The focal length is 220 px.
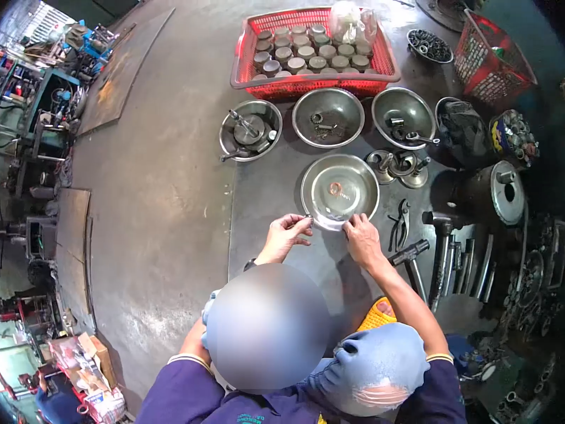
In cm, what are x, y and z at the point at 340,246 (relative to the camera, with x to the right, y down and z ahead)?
(15.5, 9.2, 56.5)

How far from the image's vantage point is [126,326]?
0.736m

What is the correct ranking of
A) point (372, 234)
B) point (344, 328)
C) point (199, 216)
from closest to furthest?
point (372, 234) → point (344, 328) → point (199, 216)

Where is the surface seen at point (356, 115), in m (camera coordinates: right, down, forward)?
(0.214, -0.280, 0.558)

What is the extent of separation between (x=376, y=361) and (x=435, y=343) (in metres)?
0.215

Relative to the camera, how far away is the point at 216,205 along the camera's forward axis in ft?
2.210

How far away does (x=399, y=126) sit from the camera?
1.761ft

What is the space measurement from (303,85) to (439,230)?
0.562m

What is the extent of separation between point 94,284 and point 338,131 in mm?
1361

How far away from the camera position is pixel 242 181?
63.7 centimetres

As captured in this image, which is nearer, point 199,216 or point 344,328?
point 344,328

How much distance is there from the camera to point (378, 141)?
582mm

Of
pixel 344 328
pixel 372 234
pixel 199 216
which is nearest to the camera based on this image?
pixel 372 234

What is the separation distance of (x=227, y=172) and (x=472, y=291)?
2.937ft

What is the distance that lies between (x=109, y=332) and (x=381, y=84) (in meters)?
1.654

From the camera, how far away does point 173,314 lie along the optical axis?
2.246ft

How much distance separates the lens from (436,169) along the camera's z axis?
0.521 meters

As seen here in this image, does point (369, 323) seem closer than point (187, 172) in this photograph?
Yes

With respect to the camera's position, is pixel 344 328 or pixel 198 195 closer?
pixel 344 328

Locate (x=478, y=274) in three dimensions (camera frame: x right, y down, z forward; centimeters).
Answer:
(63.1, 19.6, 45.6)

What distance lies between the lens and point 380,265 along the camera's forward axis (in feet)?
1.389

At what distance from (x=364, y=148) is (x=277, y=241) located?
1.242ft

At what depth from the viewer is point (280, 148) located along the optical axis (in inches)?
24.43
